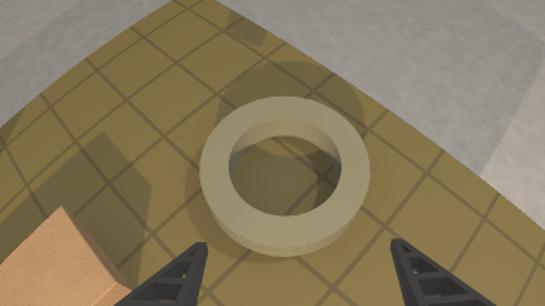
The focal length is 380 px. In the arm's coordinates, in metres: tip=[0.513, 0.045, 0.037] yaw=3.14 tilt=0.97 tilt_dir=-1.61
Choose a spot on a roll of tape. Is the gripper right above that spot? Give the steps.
Roll of tape: pixel (288, 124)
Where the gripper would land if lowered vertically: (293, 286)
Offset right in the image ≈ -0.001 m
Offset up in the image ≈ 0.116 m
Image right, in the arm's axes = (cos(yaw), sin(yaw)) = (cos(3.14), sin(3.14)) = (-1.000, 0.002)
Image up, in the arm's axes = (-sin(yaw), cos(yaw)) = (-0.002, -1.000)
Move = offset right * image right + offset up * image up = -0.001 * (-1.000, 0.002) + 0.116 * (-0.002, -1.000) = (0.001, -0.116) m
New position = tip + move = (0.513, 0.045) + (0.001, -0.116) = (0.514, -0.071) m
Length of the move = sqrt(0.001^2 + (-0.116)^2) = 0.116 m
Lined up (within 0.02 m)? 0.116 >= 0.02, so no
